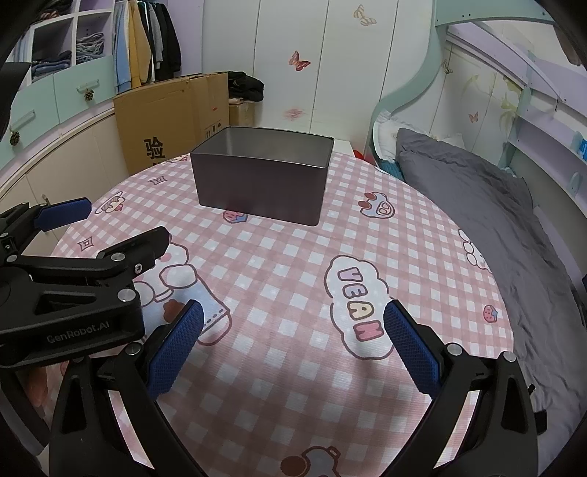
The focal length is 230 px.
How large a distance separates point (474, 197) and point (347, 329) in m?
0.985

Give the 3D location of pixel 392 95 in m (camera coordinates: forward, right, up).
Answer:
(1.068, 0.595, 0.853)

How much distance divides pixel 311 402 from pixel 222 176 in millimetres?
210

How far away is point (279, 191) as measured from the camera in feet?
0.703

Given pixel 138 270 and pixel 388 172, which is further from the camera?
pixel 388 172

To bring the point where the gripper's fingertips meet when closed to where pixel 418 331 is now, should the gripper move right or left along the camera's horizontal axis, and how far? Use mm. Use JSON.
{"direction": "right", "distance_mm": 50}

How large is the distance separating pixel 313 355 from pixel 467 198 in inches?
37.64

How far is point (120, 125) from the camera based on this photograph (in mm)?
678

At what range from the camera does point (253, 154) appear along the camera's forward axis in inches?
11.48

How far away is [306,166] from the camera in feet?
0.628

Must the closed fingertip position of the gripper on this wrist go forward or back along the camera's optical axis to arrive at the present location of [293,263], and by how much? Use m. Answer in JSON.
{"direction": "forward", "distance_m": 0.068}

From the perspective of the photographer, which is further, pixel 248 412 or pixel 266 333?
pixel 266 333

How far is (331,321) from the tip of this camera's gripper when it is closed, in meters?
0.048

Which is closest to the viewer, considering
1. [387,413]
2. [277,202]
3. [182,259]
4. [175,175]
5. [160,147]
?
[387,413]

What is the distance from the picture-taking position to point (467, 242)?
9.47 inches

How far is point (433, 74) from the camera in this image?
88.5cm

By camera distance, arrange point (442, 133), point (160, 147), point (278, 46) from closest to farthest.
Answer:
point (160, 147), point (278, 46), point (442, 133)

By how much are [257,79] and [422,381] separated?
135.8 centimetres

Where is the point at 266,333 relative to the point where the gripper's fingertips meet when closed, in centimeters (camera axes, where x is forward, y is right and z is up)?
(2.0, -2.0, -3.0)

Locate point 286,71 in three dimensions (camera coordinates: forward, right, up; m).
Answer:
(1.079, -0.040, 0.986)

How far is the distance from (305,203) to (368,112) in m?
1.308

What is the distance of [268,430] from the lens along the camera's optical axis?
100 mm

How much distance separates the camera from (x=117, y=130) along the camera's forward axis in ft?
2.317

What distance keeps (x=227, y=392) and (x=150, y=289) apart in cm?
10.6

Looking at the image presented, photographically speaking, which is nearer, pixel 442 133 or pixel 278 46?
pixel 278 46

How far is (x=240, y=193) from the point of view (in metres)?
0.225

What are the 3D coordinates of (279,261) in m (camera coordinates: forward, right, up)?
(0.198, -0.012, -0.020)
